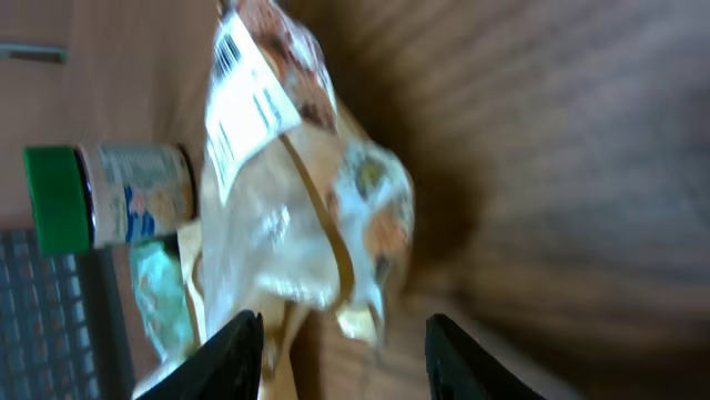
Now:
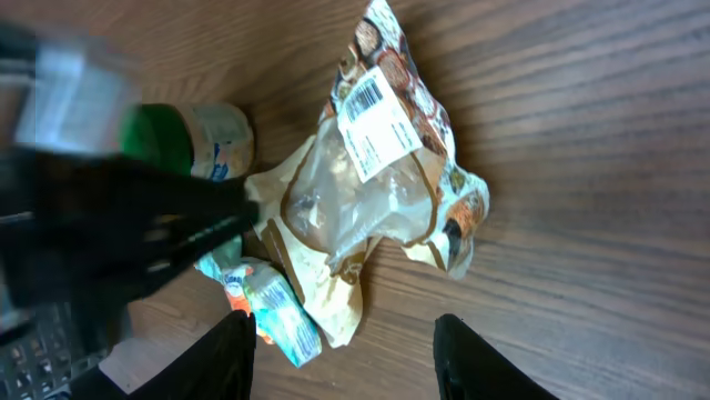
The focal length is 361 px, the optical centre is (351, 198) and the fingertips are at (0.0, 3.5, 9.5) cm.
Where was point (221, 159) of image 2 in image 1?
[137, 206]
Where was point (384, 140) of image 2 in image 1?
[241, 124]
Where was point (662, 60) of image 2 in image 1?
out of view
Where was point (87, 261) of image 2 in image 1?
out of view
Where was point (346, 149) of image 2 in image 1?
[209, 152]
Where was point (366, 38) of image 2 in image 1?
out of view
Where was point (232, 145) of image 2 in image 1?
[154, 187]
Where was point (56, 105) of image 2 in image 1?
out of view
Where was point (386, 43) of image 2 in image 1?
out of view
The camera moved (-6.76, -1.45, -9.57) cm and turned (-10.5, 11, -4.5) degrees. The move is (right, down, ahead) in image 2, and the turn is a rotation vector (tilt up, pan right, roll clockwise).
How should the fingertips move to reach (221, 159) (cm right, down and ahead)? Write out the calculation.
In image 1: (137, 206)
Lens distortion: small
With the camera's turn undone = (137, 206) rotated by (10.5, -11, 4.5) degrees = (27, 112)
Parallax in x = 27 - 221 = -194 px
Pixels from centre = 27 - 351 = -324 px
Depth = (focal length · move right - pixels from centre · move ahead) / parallax = (361 · (-6.76) - (-324) · (-9.57)) / (-194) = (-2440.36 - 3100.68) / (-194) = -5541.04 / (-194) = 28.6 cm
Right of the camera = (x - centre x) · depth / focal length = (221 - 351) · 28.6 / 361 = -10.3 cm
Down from the camera = (y - centre y) · depth / focal length = (159 - 198) · 28.6 / 361 = -3.1 cm
From the fingertips = (right, down, depth) - fingertips = (-10.3, -3.1, 28.6) - (0.0, 3.5, 9.5) = (-10.3, -6.6, 19.1) cm
Between the fingers? no
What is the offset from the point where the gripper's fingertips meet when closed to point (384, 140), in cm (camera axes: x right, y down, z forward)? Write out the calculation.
In image 1: (241, 124)
Lens distortion: small
With the camera's turn undone = (241, 124) rotated by (10.5, -11, 4.5) degrees = (160, 29)
Parallax in x = 160 - 384 = -224 px
Pixels from centre = 160 - 351 = -191 px
Depth = (focal length · move right - pixels from centre · move ahead) / parallax = (361 · (-6.76) - (-191) · (-9.57)) / (-224) = (-2440.36 - 1827.87) / (-224) = -4268.23 / (-224) = 19.1 cm
Right of the camera = (x - centre x) · depth / focal length = (384 - 351) · 19.1 / 361 = 1.7 cm
Down from the camera = (y - centre y) · depth / focal length = (140 - 198) · 19.1 / 361 = -3.1 cm
From the fingertips = (right, down, depth) - fingertips = (1.7, -3.1, 19.1) - (0.0, 3.5, 9.5) = (1.7, -6.6, 9.6) cm
Between the fingers? no
